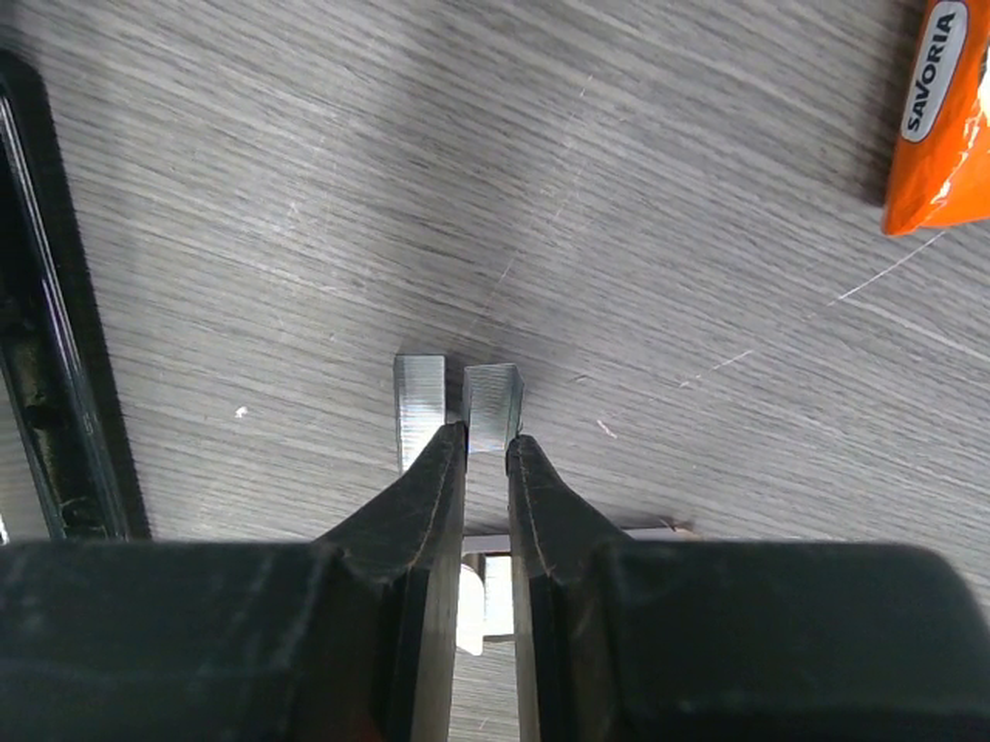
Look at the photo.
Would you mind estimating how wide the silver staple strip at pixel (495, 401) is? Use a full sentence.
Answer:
The estimated width of the silver staple strip at pixel (495, 401) is 1.5 cm.
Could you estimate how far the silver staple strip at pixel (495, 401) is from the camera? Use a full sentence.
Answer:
The estimated depth of the silver staple strip at pixel (495, 401) from the camera is 15.1 cm.
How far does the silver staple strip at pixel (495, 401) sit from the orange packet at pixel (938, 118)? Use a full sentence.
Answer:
From the orange packet at pixel (938, 118) to the silver staple strip at pixel (495, 401) it is 10.7 cm.
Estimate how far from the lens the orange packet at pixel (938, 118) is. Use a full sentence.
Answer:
The distance between the lens and the orange packet at pixel (938, 118) is 11.2 cm.
